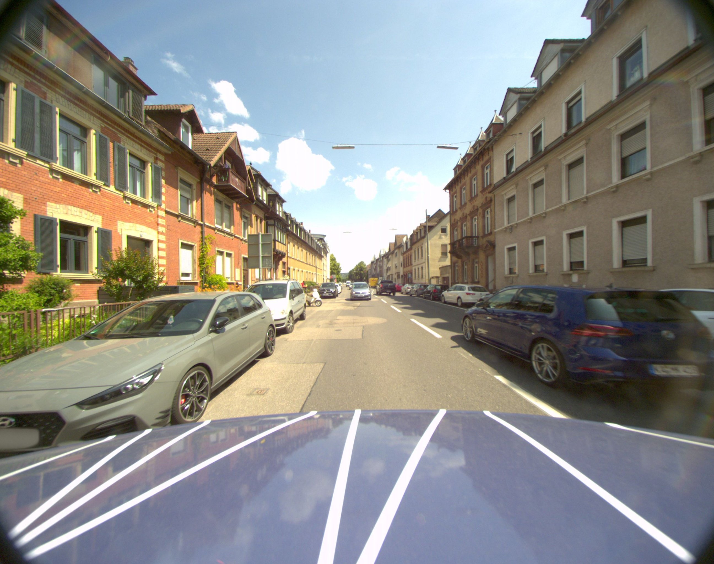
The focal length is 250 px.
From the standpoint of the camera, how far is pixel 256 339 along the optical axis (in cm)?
480

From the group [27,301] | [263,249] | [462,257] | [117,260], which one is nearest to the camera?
[27,301]

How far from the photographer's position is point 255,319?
498 centimetres

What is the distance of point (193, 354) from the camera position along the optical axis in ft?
9.99

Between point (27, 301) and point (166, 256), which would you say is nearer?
point (27, 301)

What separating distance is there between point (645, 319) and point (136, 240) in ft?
46.4

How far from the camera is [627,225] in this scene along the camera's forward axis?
31.0ft

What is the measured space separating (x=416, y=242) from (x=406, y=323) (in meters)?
34.6

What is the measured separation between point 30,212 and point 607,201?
1930 cm

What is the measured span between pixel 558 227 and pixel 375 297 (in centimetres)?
1647

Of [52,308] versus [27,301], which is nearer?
[27,301]

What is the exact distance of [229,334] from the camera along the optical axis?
153 inches

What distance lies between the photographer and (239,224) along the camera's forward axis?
18.4m

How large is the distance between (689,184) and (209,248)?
19.8 meters

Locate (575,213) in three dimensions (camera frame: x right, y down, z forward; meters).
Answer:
(10.03, -3.28, 11.62)

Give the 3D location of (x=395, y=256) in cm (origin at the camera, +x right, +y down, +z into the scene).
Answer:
(1008, -787, 6898)

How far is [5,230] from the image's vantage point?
17.4 feet

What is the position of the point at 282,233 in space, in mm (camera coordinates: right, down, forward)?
(-7930, -5372, 26228)

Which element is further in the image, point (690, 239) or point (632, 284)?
point (632, 284)

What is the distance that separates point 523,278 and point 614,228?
574cm

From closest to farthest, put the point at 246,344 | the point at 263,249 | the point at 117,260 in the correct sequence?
the point at 246,344, the point at 117,260, the point at 263,249

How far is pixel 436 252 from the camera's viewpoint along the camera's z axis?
37.6 meters

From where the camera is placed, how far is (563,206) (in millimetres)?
12070
